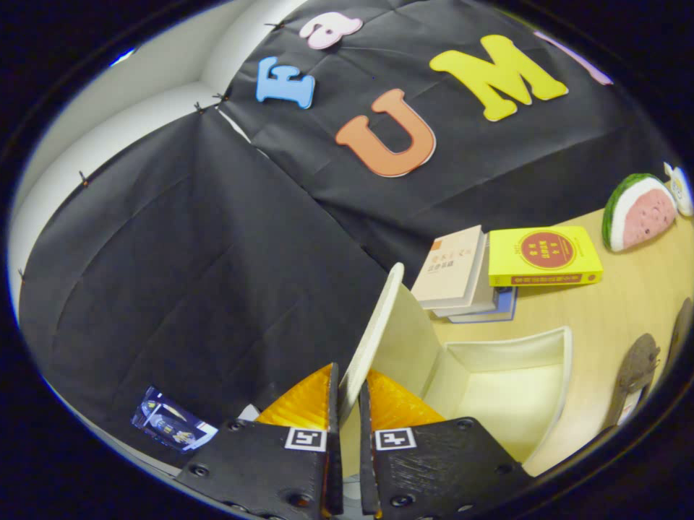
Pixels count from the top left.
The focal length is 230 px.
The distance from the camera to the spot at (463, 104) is 48.1 cm.
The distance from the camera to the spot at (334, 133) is 80.4 cm.
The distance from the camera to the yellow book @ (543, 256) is 36.7 cm.
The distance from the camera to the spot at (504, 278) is 40.4 cm.
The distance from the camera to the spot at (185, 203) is 75.7 cm.
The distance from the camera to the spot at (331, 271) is 98.0 cm.
